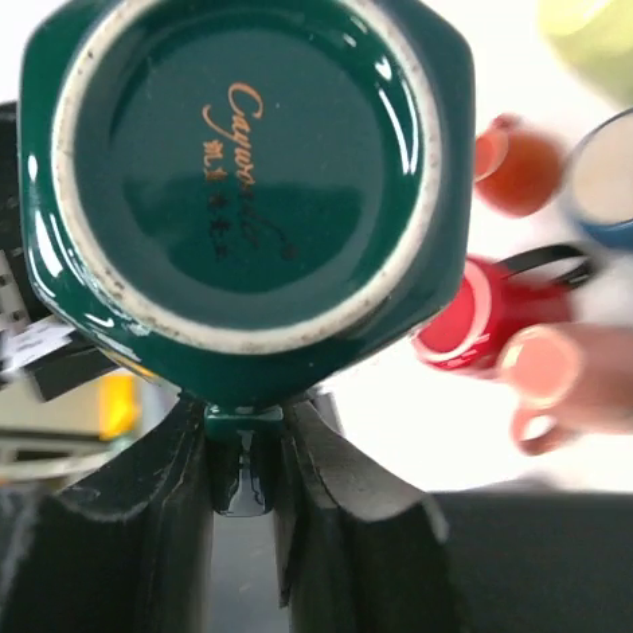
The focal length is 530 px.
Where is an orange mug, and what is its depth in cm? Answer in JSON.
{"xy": [520, 160], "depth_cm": 37.3}
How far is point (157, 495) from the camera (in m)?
0.072
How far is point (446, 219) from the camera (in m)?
0.091
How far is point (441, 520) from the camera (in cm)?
3.6
